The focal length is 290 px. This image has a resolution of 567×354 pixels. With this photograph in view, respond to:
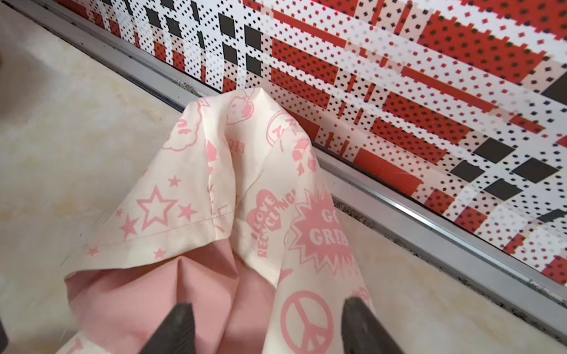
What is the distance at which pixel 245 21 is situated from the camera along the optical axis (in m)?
0.270

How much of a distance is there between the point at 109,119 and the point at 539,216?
1.358 ft

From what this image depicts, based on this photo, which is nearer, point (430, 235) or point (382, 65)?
point (382, 65)

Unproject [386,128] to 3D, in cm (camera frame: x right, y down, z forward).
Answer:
(9.6, -4.4, 28.2)

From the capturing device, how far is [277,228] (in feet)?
0.766

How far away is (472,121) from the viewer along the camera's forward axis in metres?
0.232

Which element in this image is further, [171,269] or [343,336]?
[171,269]

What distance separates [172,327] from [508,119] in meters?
0.245

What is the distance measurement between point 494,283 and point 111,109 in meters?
0.405

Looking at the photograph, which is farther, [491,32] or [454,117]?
[454,117]

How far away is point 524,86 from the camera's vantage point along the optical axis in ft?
0.639

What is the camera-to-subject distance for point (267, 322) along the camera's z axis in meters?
0.222

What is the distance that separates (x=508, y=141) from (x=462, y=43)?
84 millimetres

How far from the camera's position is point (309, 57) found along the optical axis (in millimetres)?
264

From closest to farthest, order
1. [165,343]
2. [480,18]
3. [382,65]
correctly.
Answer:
[165,343], [480,18], [382,65]

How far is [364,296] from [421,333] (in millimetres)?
81

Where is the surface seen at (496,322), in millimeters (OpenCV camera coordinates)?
(166, 106, 247)

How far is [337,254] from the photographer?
0.638 feet

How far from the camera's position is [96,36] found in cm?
37.5

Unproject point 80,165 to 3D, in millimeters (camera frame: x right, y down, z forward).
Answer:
(-197, -11, 269)

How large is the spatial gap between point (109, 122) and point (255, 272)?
21.2 cm

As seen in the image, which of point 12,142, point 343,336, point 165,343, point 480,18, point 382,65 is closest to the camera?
point 165,343

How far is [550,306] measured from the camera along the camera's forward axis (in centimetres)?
27.4
